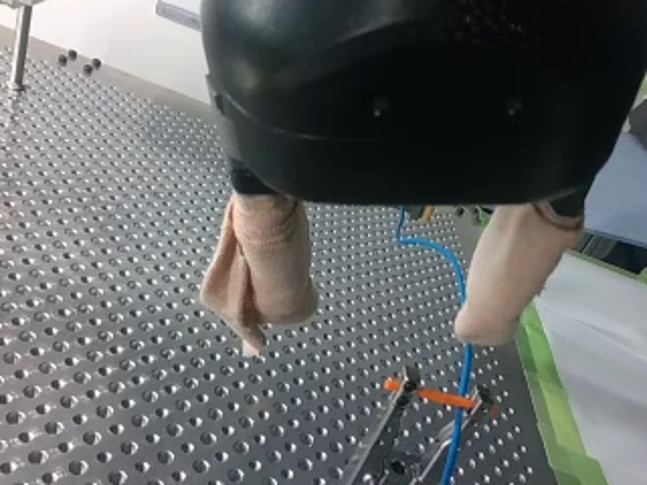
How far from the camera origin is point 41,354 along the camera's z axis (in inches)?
14.84

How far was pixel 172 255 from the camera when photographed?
506 mm

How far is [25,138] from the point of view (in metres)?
0.579

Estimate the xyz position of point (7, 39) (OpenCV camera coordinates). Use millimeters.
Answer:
(-371, -238, 754)

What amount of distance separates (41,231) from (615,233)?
745 mm

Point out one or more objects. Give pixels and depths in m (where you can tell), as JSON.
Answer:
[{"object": "blue cable", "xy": [466, 366]}, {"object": "orange clip", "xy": [435, 397], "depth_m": 0.205}]

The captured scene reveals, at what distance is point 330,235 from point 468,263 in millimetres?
174

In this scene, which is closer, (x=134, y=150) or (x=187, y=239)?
(x=187, y=239)

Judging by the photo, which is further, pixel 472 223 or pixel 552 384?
pixel 472 223

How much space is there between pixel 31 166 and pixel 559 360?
0.515m

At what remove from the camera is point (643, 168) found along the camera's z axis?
1.139 meters

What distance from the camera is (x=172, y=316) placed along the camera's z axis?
17.44 inches

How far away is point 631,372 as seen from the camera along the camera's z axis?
637mm

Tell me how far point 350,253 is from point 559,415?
24.5 cm

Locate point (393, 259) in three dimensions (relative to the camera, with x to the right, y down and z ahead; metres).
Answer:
(0.073, 0.018, 0.640)

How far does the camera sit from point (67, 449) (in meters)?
0.329

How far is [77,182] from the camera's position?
54.7 cm

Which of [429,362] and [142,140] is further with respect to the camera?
[142,140]
